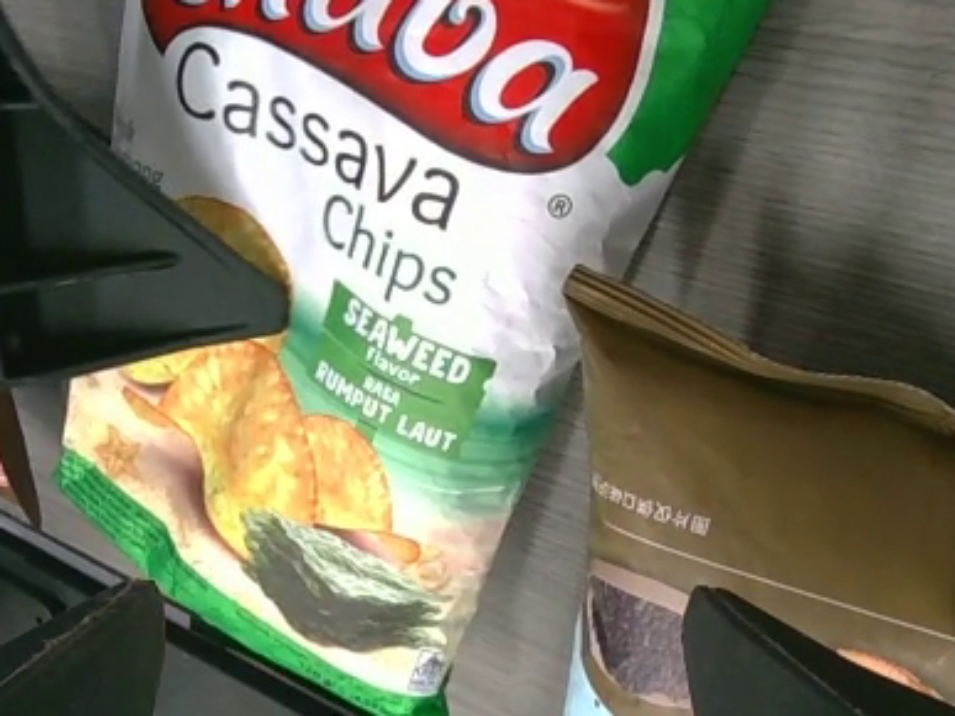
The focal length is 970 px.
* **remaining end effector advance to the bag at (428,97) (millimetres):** 128
